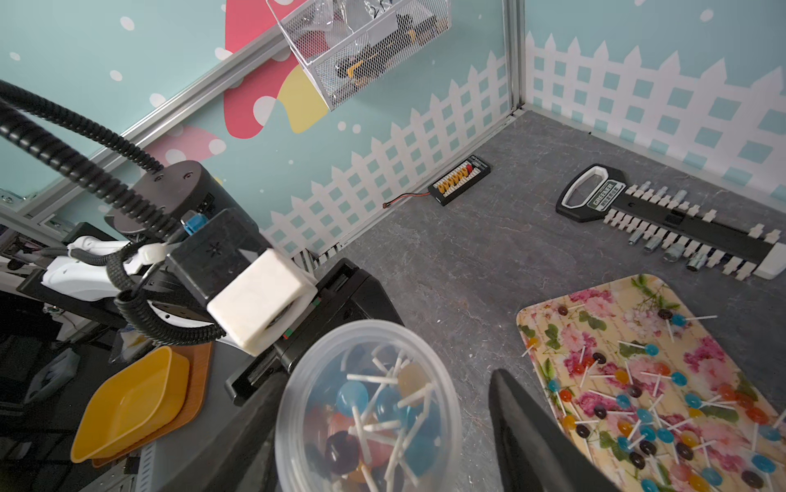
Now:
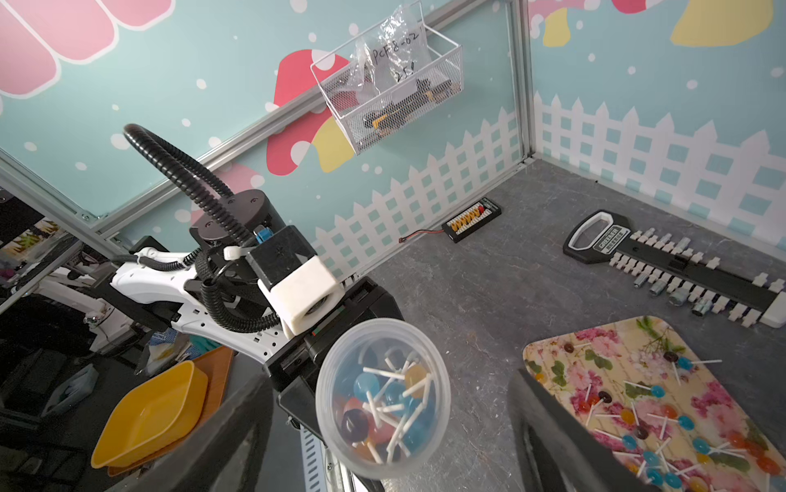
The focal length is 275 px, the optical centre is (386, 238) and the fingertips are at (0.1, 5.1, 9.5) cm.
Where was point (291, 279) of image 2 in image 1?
[236, 287]
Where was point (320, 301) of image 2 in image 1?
[284, 309]
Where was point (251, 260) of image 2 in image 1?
[174, 265]
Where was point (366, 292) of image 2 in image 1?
[345, 277]
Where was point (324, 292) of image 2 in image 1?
[287, 299]
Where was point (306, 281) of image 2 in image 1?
[259, 287]
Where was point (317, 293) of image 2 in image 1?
[278, 303]
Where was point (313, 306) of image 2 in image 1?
[276, 317]
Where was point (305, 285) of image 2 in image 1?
[257, 295]
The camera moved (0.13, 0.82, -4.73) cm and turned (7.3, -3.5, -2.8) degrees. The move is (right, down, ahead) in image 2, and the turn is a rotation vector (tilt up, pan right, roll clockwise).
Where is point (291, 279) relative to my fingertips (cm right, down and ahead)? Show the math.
Same point in image 1: (236, 287)
Lens distortion: small
With the camera's turn undone = (236, 287) rotated by (-7.3, 3.5, 2.8) degrees = (250, 315)
Disparity in x = 250 − 291 = -41 px
Pixels from centre = 250 − 386 = -136 px
Depth = (focal length × move right − pixels from centre × move ahead) / disparity = (275 × 0.13 − (-136) × (-4.73)) / (-41) = (35.75 − 643.28) / (-41) = -607.53 / (-41) = 14.8 cm
Right of the camera ≈ -5.1 cm
Down from the camera ≈ 2.0 cm
Offset = (right, down, depth) − fingertips = (-5.1, 2.0, 14.8) − (0.1, 5.1, 9.5) = (-5.2, -3.1, 5.3) cm
Is that point where the fingertips would close? no
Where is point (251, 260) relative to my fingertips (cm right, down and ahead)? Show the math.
Same point in image 1: (174, 265)
Lens distortion: small
With the camera's turn undone = (174, 265) rotated by (-7.3, 3.5, 2.8) degrees = (194, 289)
Disparity in x = 194 − 251 = -57 px
Pixels from centre = 194 − 386 = -192 px
Depth = (focal length × move right − pixels from centre × move ahead) / disparity = (275 × 0.13 − (-192) × (-4.73)) / (-57) = (35.75 − 908.16) / (-57) = -872.41 / (-57) = 15.3 cm
Right of the camera = (x − centre x) × depth / focal length = (251 − 386) × 15.3 / 275 = -7.5 cm
Down from the camera = (y − centre y) × depth / focal length = (260 − 238) × 15.3 / 275 = 1.2 cm
Offset = (right, down, depth) − fingertips = (-7.5, 1.2, 15.3) − (0.1, 5.1, 9.5) = (-7.6, -3.9, 5.8) cm
Is that point where the fingertips would close? no
